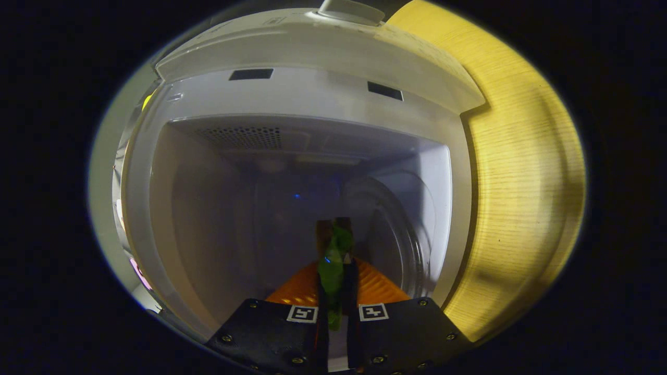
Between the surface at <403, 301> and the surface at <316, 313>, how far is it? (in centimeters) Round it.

4cm

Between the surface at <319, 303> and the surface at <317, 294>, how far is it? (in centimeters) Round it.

1cm

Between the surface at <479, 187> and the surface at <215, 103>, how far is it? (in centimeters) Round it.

23cm

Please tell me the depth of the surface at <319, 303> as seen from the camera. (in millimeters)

71mm

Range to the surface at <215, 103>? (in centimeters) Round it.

6cm

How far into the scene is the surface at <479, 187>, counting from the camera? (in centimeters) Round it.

13cm

